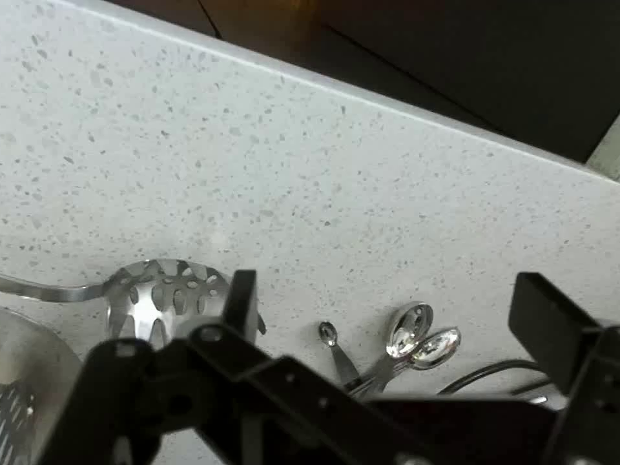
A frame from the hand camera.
Input: Find the depth of the spot at pixel <349, 101>. Answer in inches. Digits only.
Output: 10.0
Input: What's the depth of the spot at pixel <236, 215> in this frame? Answer in inches. Digits only.
Output: 10.7
Input: How distant is the spot at pixel <268, 185> from the spot at pixel <349, 101>? Answer in inches. Digits only.
Output: 2.5
Input: The spot at pixel <65, 391> is how far from the spot at pixel <365, 107>? Answer in inches. Digits only.
Output: 8.8
